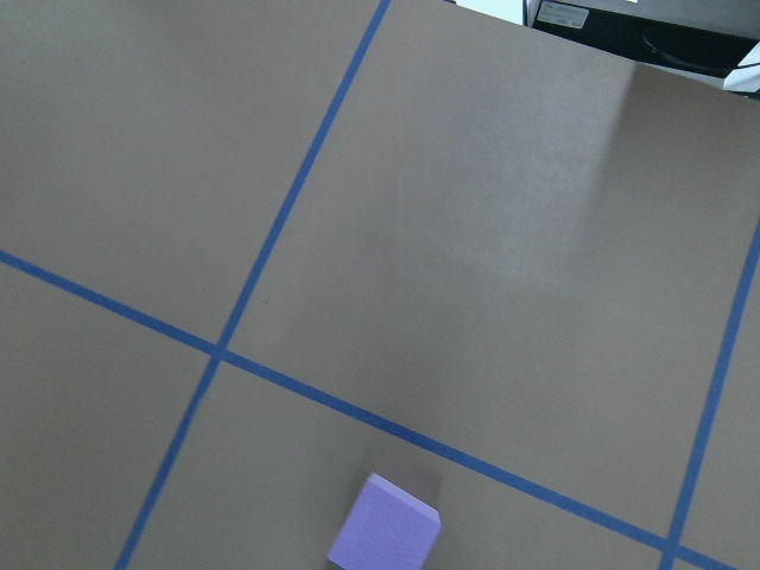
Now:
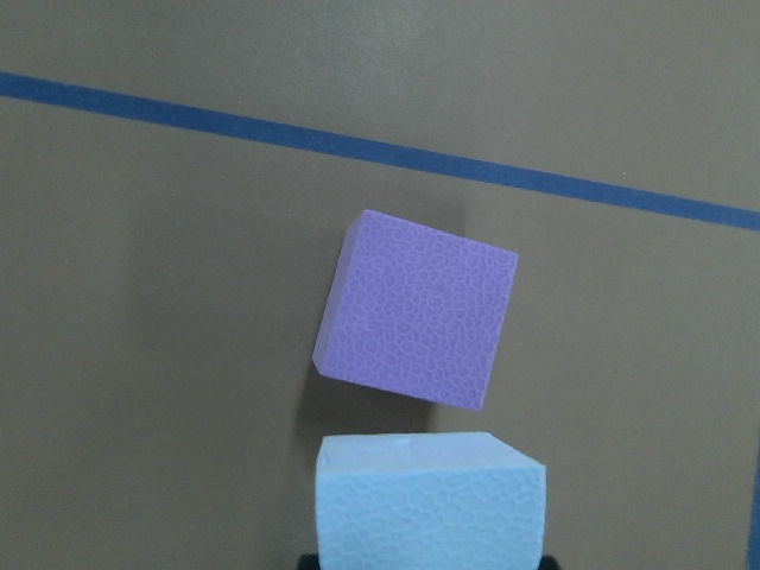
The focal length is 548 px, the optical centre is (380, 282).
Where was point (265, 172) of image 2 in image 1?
[340, 431]
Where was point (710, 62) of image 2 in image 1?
[626, 422]
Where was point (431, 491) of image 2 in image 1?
out of view
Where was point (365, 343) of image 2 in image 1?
[351, 548]
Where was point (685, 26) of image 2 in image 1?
[612, 397]
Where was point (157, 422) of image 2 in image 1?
[251, 550]
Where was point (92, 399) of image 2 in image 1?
[225, 528]
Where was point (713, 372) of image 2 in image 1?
out of view
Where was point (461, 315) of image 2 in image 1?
[403, 548]
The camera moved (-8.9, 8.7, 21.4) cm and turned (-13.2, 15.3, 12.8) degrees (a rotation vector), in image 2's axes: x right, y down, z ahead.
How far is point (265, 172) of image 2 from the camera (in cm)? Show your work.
In image 1: (340, 431)
Lens distortion: small
Corrected for the turn = (340, 431) rotated by (13.2, -15.3, -12.8) degrees = (213, 327)
Shift in y = 327 − 172 = 155 px
Pixels from centre = 327 − 282 = 45 px
Depth = (focal length × move down − pixels from centre × move ahead) / shift = (548 × 8.7 − 45 × 21.4) / 155 = (4767.6 − 963) / 155 = 3804.6 / 155 = 24.5 cm
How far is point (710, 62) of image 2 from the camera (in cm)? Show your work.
In image 1: (626, 422)
Lens distortion: small
Corrected for the turn = (626, 422) rotated by (13.2, -15.3, -12.8) degrees = (471, 251)
Shift in x = 471 − 710 = -239 px
Pixels from centre = 471 − 380 = 91 px
Depth = (focal length × move right − pixels from centre × move ahead) / shift = (548 × (-8.9) − 91 × 21.4) / (-239) = (-4877.2 − 1947.4) / (-239) = -6824.6 / (-239) = 28.6 cm
